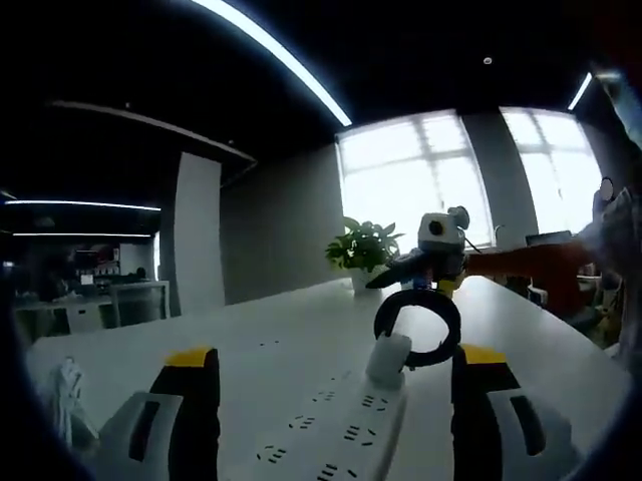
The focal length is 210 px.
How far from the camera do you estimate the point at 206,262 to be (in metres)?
2.277

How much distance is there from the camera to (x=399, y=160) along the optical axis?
7.236ft

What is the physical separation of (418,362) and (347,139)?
9.062 ft

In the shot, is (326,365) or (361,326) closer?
(326,365)

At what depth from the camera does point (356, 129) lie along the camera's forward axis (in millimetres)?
2353

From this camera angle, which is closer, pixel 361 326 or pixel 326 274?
pixel 361 326

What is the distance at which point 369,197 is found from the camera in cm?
235.5

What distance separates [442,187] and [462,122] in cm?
91.8

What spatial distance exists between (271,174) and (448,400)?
309.6cm

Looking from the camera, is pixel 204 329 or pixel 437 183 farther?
pixel 437 183

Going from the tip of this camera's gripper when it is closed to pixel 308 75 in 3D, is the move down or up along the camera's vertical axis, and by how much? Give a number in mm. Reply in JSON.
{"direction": "up", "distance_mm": 1603}

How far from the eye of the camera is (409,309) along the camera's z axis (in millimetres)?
569

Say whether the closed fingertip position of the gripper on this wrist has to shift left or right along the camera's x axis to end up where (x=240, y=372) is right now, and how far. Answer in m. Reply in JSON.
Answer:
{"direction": "left", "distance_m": 0.144}

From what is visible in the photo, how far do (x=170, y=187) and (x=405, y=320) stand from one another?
2.869m

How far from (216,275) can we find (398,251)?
230.6 centimetres

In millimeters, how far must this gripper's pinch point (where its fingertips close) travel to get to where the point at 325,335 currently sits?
349

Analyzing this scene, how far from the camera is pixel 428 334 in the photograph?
36.2 cm

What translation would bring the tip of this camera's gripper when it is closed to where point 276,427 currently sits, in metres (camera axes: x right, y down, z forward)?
(-0.046, 0.103, 0.010)

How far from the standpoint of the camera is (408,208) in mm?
2179

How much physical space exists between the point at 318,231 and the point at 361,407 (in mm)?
2406

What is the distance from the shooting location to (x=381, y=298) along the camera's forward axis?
80.1 cm

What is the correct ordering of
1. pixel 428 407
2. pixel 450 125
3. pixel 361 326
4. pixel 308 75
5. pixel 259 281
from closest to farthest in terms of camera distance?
pixel 428 407 < pixel 361 326 < pixel 308 75 < pixel 450 125 < pixel 259 281

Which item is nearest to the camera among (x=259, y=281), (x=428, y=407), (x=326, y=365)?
(x=428, y=407)

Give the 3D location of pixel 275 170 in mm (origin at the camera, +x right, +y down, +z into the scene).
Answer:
(-800, -1165, 2776)

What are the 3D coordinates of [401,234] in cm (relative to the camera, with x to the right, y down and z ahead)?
(33.4, -8.6, 97.3)

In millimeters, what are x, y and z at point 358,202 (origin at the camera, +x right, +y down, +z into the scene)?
(313, -582, 2409)

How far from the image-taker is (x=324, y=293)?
3.575 feet
